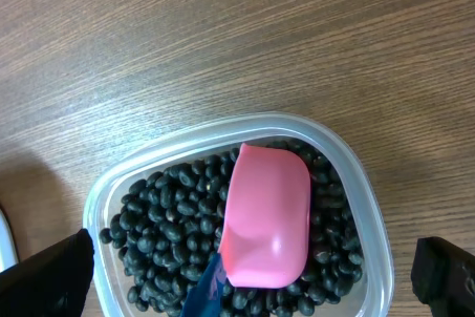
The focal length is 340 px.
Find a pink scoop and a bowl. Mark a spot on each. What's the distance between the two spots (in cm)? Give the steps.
Pink scoop: at (265, 232), depth ~ 15.6 cm
Bowl: at (202, 140), depth ~ 17.4 cm
Difference in the image plane ~ 5.2 cm
Depth difference = 17.4 - 15.6 = 1.8 cm
Distance = sqrt(difference in the image plane**2 + depth difference**2) = sqrt(5.2**2 + 1.8**2) = 5.5 cm
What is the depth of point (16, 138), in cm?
32.2
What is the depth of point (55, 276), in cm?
7.7
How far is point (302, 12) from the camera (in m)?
0.223
